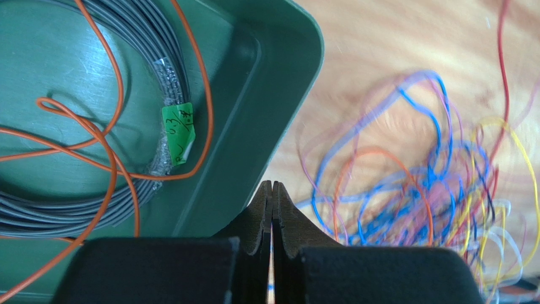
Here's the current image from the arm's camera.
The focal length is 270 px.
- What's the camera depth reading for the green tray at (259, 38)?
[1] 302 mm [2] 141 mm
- 2
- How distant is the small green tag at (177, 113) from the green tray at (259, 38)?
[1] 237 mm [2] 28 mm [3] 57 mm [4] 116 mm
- 3
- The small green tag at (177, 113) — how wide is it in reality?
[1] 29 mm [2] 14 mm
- 2
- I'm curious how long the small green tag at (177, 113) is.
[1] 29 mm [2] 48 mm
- 1
